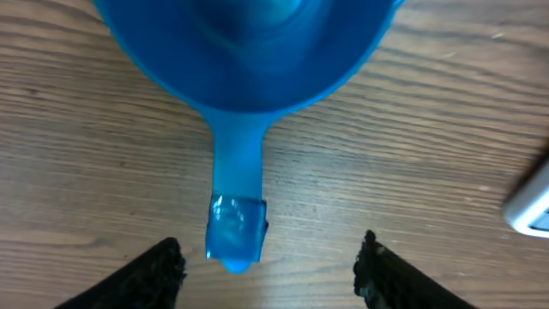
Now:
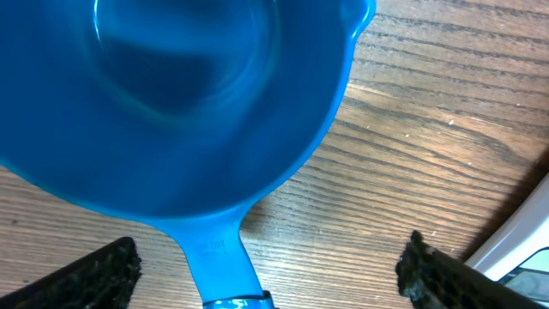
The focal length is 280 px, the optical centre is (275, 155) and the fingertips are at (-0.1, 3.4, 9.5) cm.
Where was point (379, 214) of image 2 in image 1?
[427, 139]
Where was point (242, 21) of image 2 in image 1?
out of view
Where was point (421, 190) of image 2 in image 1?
[470, 112]
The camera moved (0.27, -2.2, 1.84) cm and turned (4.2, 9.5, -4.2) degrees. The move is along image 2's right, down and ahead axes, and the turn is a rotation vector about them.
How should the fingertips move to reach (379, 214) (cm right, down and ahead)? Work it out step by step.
In image 1: (427, 139)
Lens distortion: small
With the camera's turn undone = (427, 139) rotated by (-4.2, -9.5, 4.2) degrees = (371, 169)
Disparity in y = 169 - 214 = -45 px
Pixels from centre = 169 - 155 = 14 px
Depth = (focal length × move down - pixels from centre × move ahead) / disparity = (280 × (-2.2) - 14 × 1.84) / (-45) = (-616 - 25.76) / (-45) = -641.76 / (-45) = 14.3 cm
Right of the camera = (x - centre x) × depth / focal length = (379 - 275) × 14.3 / 280 = 5.3 cm
Down from the camera = (y - centre y) × depth / focal length = (214 - 155) × 14.3 / 280 = 3.0 cm
From the fingertips = (right, down, depth) - fingertips = (5.3, 3.0, 14.3) - (-0.1, 3.4, 9.5) = (5.4, -0.4, 4.8) cm
Would the fingertips close on that exact spot? no
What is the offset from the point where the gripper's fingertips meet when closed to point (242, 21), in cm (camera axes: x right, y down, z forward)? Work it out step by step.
In image 1: out of view, so can't triangulate
Depth ≈ 9.7 cm
Right of the camera = (x - centre x) × depth / focal length = (242 - 275) × 9.7 / 280 = -1.1 cm
Down from the camera = (y - centre y) × depth / focal length = (21 - 155) × 9.7 / 280 = -4.6 cm
From the fingertips = (right, down, depth) - fingertips = (-1.1, -4.6, 9.7) - (-0.1, 3.4, 9.5) = (-1.0, -8.0, 0.2) cm
Would the fingertips close on that exact spot? no
